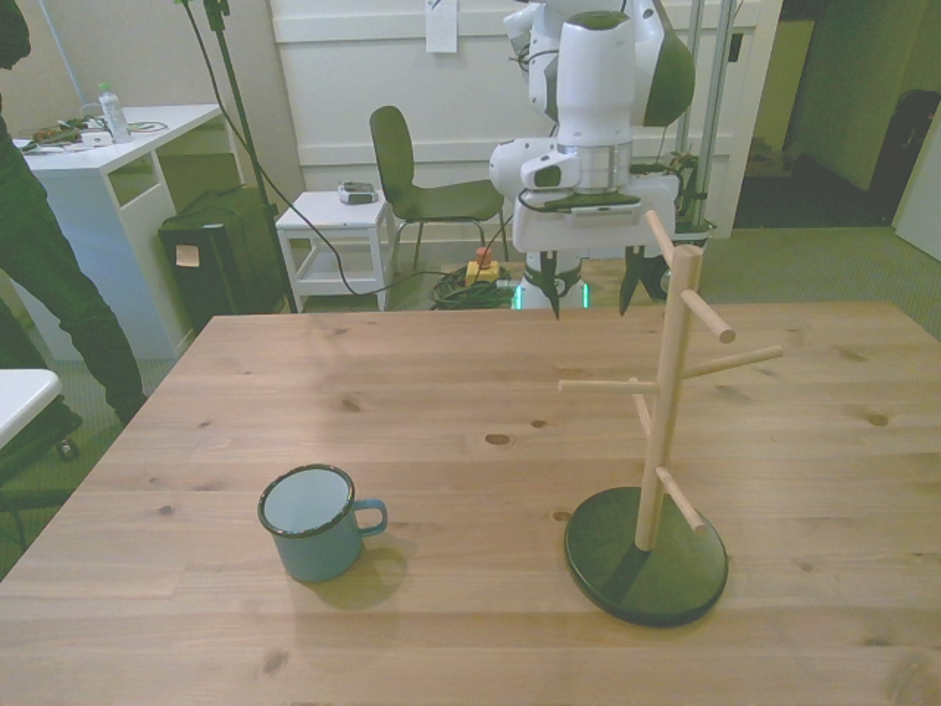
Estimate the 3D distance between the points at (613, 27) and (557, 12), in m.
0.289
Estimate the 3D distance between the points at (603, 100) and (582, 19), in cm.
8.4
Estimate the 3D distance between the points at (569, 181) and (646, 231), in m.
0.121
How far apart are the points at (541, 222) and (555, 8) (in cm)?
35.7
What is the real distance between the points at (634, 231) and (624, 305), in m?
0.102
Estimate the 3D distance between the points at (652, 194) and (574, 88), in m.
0.156
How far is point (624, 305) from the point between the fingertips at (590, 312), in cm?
4.5
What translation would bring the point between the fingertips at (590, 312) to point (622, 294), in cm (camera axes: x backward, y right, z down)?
2.5, 3.7, -2.1
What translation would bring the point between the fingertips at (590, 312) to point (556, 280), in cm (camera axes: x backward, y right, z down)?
3.3, -5.1, -4.0
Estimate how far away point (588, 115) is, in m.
0.615
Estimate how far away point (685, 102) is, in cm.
68.7
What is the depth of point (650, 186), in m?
0.671
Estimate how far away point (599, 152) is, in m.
0.628
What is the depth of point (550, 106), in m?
0.679
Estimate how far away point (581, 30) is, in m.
0.589
